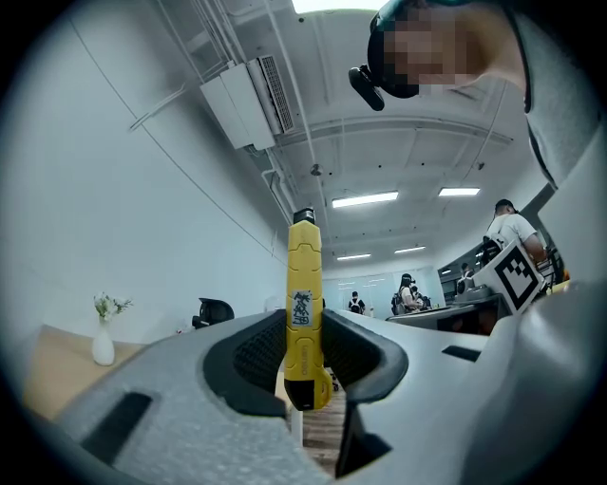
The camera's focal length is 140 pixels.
The distance from the yellow utility knife at pixel (303, 302) to point (423, 258) is 6.91 m.
The depth of the yellow utility knife at pixel (303, 302) is 0.10 m.
Of point (396, 143) and point (395, 122), the shallower in depth is point (395, 122).
The camera's distance to point (215, 266) comes out to 1.34 m.
Seen from the camera, point (388, 158) lies at a depth of 2.38 m.
Measured from the camera, point (423, 258) is 4.90 m away.
In terms of distance to the camera, between point (275, 154) and point (425, 173) the larger belongs to point (425, 173).
